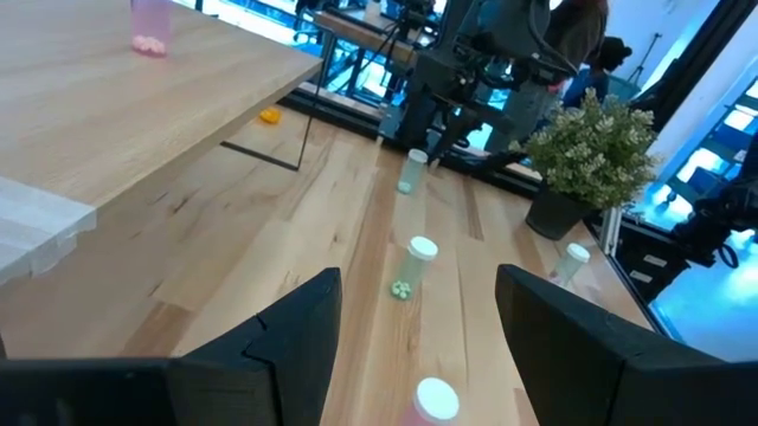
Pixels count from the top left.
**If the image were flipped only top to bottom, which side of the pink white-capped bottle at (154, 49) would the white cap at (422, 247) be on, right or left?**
right

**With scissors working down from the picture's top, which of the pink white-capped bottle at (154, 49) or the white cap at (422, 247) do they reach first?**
the pink white-capped bottle

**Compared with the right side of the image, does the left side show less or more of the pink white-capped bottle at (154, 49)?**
more

